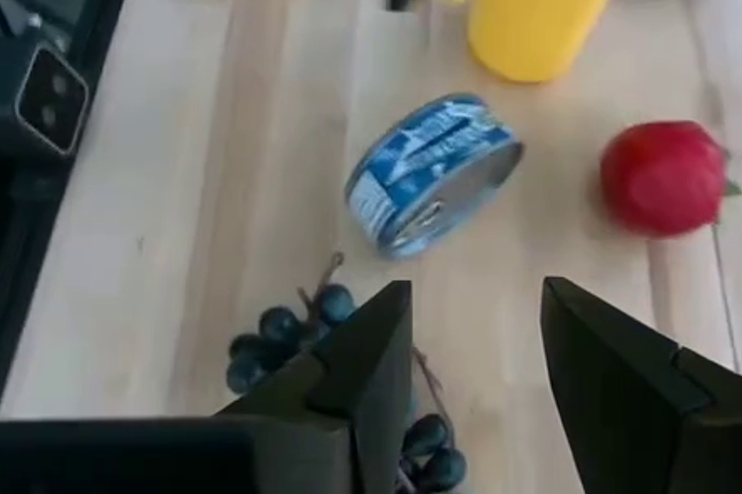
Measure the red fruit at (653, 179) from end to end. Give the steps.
True size ≈ 5.9 cm
Edges: (602, 182), (724, 175)
Size in pixels = √((724 - 602)² + (182 - 175)²) = 122 px
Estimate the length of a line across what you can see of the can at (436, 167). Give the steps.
True size ≈ 7.6 cm
Edges: (364, 231), (493, 117)
Size in pixels = √((493 - 364)² + (231 - 117)²) = 172 px
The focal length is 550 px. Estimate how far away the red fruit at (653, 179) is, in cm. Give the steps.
Distance from the camera = focal length × true size / size in pixels = 550 × 5.9 / 122 = 26.6 cm
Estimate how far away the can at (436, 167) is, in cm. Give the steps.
Distance from the camera = focal length × true size / size in pixels = 550 × 7.6 / 172 = 24.3 cm
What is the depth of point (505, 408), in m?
0.273
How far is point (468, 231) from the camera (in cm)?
30.4
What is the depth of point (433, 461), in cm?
23.9
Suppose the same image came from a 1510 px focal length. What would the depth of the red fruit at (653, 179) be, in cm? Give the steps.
Distance from the camera = focal length × true size / size in pixels = 1510 × 5.9 / 122 = 73.0 cm
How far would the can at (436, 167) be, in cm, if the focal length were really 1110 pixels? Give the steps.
Distance from the camera = focal length × true size / size in pixels = 1110 × 7.6 / 172 = 49.0 cm
